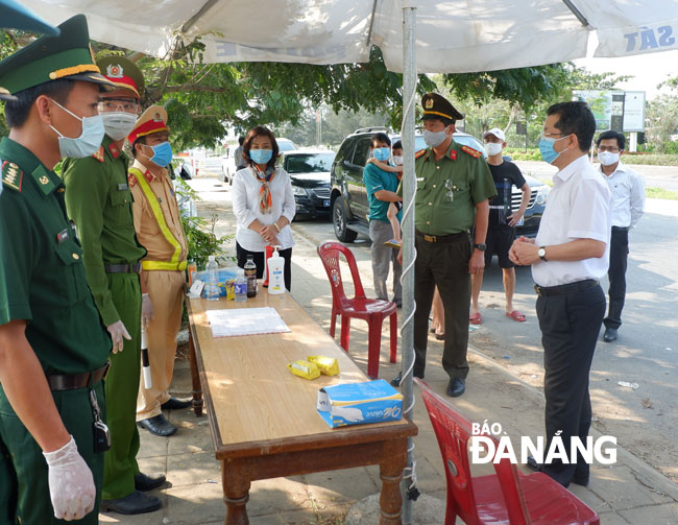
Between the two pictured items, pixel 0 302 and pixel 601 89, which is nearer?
pixel 0 302

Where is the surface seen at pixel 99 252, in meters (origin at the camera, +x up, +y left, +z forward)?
(0.05, 1.19, 2.92)

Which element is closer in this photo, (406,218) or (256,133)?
(406,218)

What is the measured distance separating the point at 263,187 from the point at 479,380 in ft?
8.42

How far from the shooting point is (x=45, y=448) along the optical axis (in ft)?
5.59

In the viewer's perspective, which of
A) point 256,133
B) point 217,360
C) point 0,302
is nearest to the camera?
point 0,302

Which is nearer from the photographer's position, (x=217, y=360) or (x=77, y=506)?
(x=77, y=506)

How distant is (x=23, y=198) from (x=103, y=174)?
1.32 m

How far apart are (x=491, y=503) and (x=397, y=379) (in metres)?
2.42

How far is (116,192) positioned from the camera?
122 inches

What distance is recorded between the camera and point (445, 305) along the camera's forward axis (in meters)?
4.84

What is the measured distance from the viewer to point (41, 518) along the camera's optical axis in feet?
6.04

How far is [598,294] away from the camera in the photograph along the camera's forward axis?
325 cm

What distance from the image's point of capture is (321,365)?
2.70 m

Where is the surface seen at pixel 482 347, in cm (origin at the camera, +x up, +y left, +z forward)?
(-88, -149, 606)

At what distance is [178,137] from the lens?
9.85m

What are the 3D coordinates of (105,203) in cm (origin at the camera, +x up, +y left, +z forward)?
(31, 123, 308)

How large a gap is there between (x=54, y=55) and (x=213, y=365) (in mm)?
1497

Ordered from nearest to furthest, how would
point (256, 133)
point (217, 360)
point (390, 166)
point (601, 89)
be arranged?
1. point (217, 360)
2. point (256, 133)
3. point (390, 166)
4. point (601, 89)

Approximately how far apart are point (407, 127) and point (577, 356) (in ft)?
5.25

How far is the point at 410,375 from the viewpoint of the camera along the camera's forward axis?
9.88 feet

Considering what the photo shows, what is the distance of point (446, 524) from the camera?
2.51 meters

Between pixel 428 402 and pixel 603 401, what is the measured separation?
10.2ft
